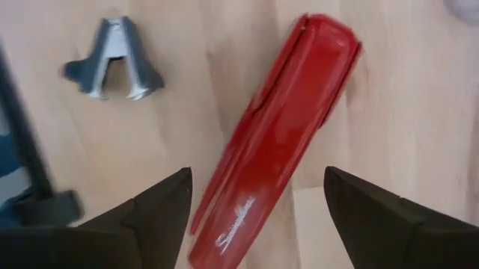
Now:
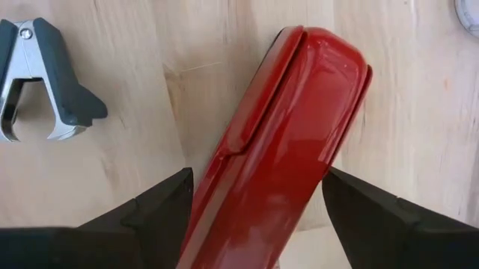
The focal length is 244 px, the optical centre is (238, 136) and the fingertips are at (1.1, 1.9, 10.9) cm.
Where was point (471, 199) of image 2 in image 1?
[471, 168]
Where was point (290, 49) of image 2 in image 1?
[296, 31]
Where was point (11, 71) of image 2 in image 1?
[106, 52]
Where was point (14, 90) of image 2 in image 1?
[107, 65]
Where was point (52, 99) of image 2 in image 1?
[130, 70]
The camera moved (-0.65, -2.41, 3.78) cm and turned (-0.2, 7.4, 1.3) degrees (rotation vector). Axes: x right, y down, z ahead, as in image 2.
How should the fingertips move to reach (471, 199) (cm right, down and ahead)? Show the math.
Match in image 1: (471, 168)
Lens distortion: small
With the camera's turn undone = (471, 168) rotated by (0.2, -7.4, -1.3) degrees = (418, 159)
Parallax in x = 418 − 471 = -53 px
Pixels from centre = 418 − 238 = 180 px
Depth = (focal length × move right − pixels from centre × move ahead) ÷ parallax = (244 × (-0.65) − 180 × 3.78) ÷ (-53) = (-158.6 − 680.4) ÷ (-53) = -839 ÷ (-53) = 15.8 cm
Right of the camera = (x − centre x) × depth ÷ focal length = (471 − 238) × 15.8 ÷ 244 = 15.1 cm
Down from the camera = (y − centre y) × depth ÷ focal length = (199 − 136) × 15.8 ÷ 244 = 4.1 cm
Offset = (right, down, depth) − fingertips = (15.1, 4.1, 15.8) − (1.1, 1.9, 10.9) = (14.0, 2.2, 4.9) cm
Would closing now pinch that exact spot? no
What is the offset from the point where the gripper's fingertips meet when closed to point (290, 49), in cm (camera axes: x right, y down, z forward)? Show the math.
Match in image 1: (296, 31)
Lens distortion: small
With the camera's turn undone = (296, 31) rotated by (0.2, -7.4, -1.3) degrees = (261, 31)
Parallax in x = 261 − 290 = -29 px
Pixels from centre = 261 − 238 = 23 px
Depth = (focal length × move right − pixels from centre × move ahead) ÷ parallax = (244 × (-0.65) − 23 × 3.78) ÷ (-29) = (-158.6 − 86.94) ÷ (-29) = -245.54 ÷ (-29) = 8.5 cm
Right of the camera = (x − centre x) × depth ÷ focal length = (290 − 238) × 8.5 ÷ 244 = 1.8 cm
Down from the camera = (y − centre y) × depth ÷ focal length = (49 − 136) × 8.5 ÷ 244 = -3.0 cm
Offset = (right, down, depth) − fingertips = (1.8, -3.0, 8.5) − (1.1, 1.9, 10.9) = (0.7, -4.9, -2.4) cm
Would closing now pinch that exact spot? no
